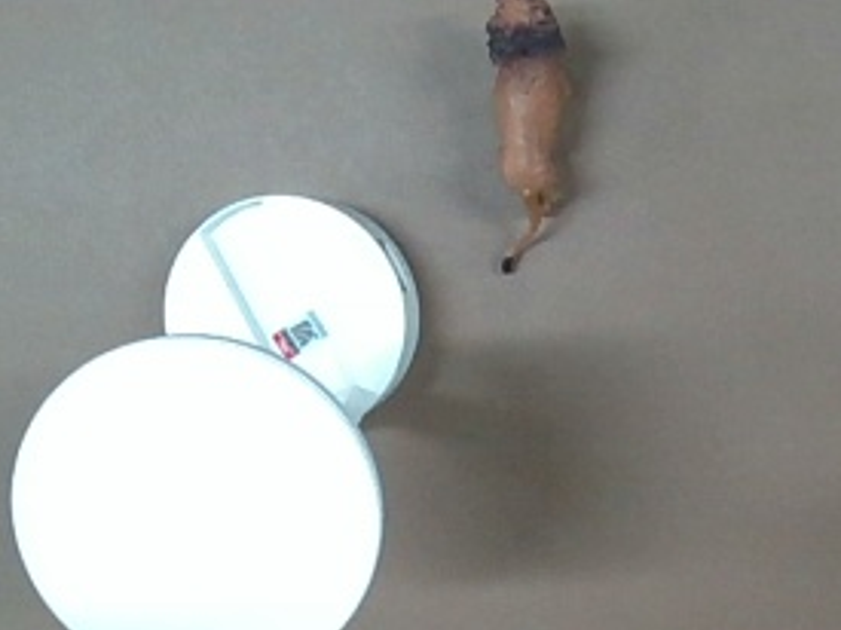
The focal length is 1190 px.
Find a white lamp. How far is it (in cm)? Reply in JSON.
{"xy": [292, 307], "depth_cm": 56.8}
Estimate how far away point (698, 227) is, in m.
0.582
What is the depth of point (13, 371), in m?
0.609
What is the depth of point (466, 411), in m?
0.604
